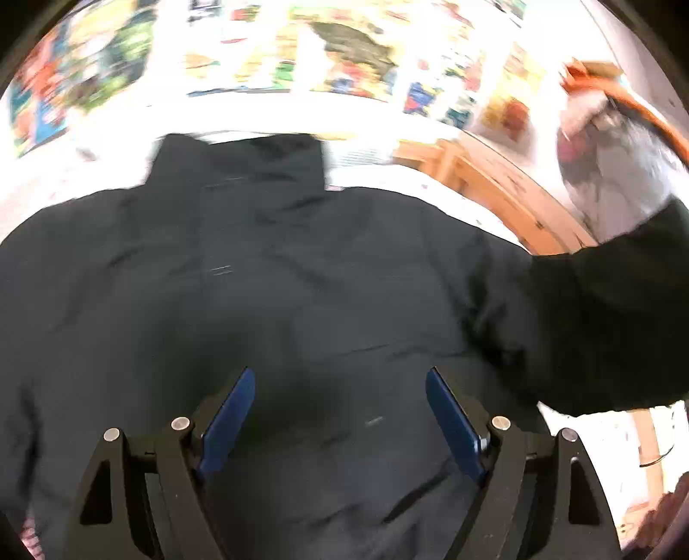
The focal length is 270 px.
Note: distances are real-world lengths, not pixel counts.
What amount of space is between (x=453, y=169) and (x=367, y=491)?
79.2 cm

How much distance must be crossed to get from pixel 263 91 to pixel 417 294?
55.3 centimetres

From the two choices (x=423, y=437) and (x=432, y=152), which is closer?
(x=423, y=437)

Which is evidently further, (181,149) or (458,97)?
(458,97)

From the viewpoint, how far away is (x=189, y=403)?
15.6cm

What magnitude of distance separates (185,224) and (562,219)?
67.7cm

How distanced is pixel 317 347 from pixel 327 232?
4.84 inches

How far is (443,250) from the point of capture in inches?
10.86

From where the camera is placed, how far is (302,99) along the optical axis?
0.487m

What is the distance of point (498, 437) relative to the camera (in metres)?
0.061

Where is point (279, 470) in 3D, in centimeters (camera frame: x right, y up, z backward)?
(-4.1, -11.3, -14.8)

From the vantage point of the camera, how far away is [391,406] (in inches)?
7.55

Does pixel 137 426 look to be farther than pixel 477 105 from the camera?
No

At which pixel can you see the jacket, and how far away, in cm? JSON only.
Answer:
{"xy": [259, 280], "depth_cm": 23.5}

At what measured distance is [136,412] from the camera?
0.438 feet

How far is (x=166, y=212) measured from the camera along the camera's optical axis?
210mm

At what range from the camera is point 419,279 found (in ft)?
0.846

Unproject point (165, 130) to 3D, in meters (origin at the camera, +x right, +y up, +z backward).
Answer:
(-0.399, 0.385, -0.417)
